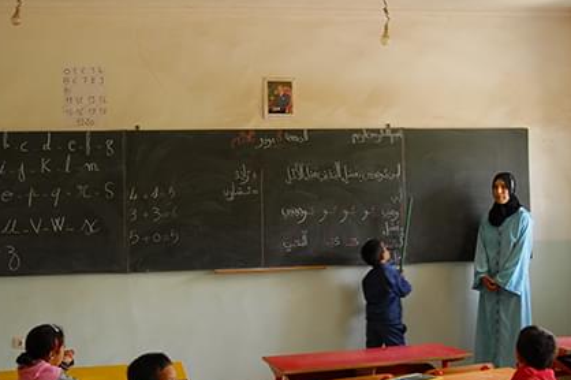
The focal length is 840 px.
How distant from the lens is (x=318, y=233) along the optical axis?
5.99m

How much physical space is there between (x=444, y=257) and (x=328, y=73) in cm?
159

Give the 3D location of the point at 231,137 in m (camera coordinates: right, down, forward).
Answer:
(-0.38, -0.37, 5.91)

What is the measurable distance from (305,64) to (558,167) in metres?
2.09

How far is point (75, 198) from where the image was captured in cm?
573

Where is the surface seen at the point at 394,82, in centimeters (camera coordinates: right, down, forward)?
(79, -78, 613)

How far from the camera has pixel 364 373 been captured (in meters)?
4.14

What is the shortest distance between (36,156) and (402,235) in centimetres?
262

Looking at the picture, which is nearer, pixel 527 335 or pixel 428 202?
pixel 527 335

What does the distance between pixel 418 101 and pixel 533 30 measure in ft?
3.49

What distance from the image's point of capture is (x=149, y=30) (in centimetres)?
586

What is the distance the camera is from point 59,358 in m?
3.67

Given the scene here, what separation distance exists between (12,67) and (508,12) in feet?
11.7

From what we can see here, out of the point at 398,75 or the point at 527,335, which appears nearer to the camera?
the point at 527,335

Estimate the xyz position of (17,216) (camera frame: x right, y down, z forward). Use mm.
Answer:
(-1802, 180, 5675)

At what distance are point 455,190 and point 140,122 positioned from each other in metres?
2.33

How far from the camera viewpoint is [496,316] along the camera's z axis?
5834mm

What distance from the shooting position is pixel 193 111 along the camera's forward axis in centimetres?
589

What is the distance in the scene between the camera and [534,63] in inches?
248

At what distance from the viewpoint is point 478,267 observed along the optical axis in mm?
5855

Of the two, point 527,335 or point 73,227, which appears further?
point 73,227
